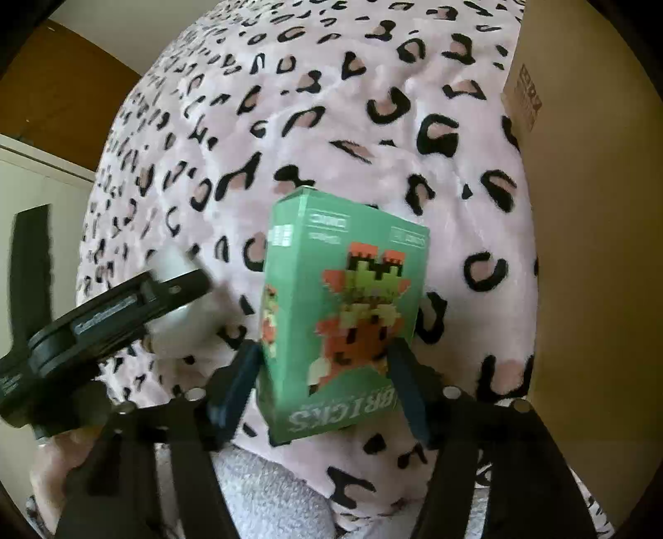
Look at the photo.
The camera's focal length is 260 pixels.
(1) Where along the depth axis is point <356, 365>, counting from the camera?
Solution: 4.3 in.
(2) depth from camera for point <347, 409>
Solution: 4.4 in.
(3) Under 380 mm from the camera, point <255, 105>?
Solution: Yep.
